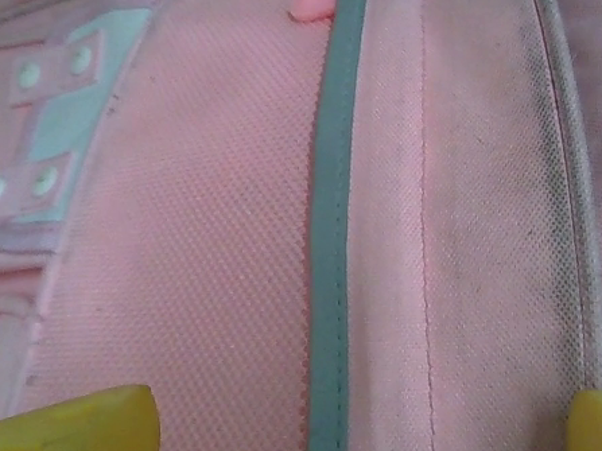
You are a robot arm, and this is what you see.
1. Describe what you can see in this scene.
A close view of a pink textured fabric bag with a grey-green strip running down it and lines of stitching. The fabric on the right looks dirty, and there are pale tabs with round studs at the upper left. Yellow gripper fingers show at the bottom corners.
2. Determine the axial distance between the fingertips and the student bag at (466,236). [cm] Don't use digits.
three centimetres
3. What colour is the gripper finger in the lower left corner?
Yellow
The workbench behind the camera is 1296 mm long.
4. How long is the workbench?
1296 mm
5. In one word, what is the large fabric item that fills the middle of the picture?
Bag
